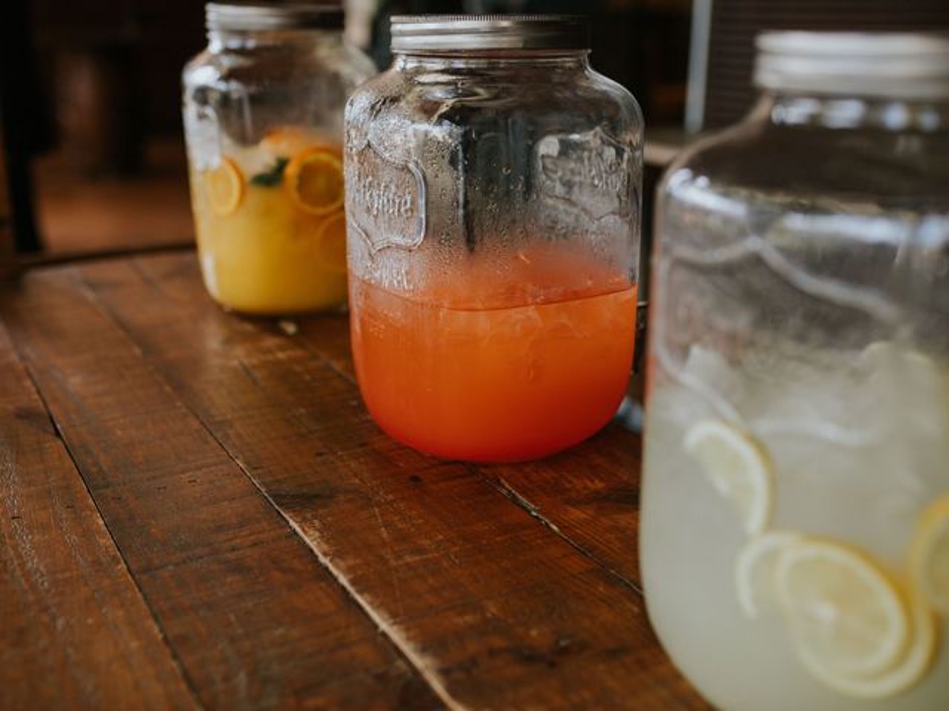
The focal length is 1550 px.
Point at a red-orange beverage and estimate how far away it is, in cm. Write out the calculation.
Position in the image: (496, 354)
Edge pixels: (359, 375), (632, 334)
Size in the image = √((632 - 359)² + (375 - 334)²) = 276 px
Physical size ≈ 16.2 cm
Distance from the camera = focal length × physical size / size in the image = 1550 × 16.2 / 276 = 91.0 cm
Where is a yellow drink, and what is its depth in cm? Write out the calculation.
Position in the image: (273, 225)
Edge pixels: (270, 313), (276, 131)
Size in the image = √((276 - 270)² + (313 - 131)²) = 182 px
Physical size ≈ 14.0 cm
Distance from the camera = focal length × physical size / size in the image = 1550 × 14.0 / 182 = 119.2 cm
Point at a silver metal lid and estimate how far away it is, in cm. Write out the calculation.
Position in the image: (488, 33)
Edge pixels: (392, 33), (589, 31)
Size in the image = √((589 - 392)² + (33 - 31)²) = 197 px
Physical size ≈ 10.9 cm
Distance from the camera = focal length × physical size / size in the image = 1550 × 10.9 / 197 = 85.8 cm
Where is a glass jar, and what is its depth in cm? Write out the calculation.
Position in the image: (493, 234)
Edge pixels: (493, 17), (493, 456)
Size in the image = 456 - 17 = 439 px
Physical size ≈ 25.7 cm
Distance from the camera = focal length × physical size / size in the image = 1550 × 25.7 / 439 = 90.7 cm
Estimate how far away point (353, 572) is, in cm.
81.4
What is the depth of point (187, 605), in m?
0.784
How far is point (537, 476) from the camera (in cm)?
92.2
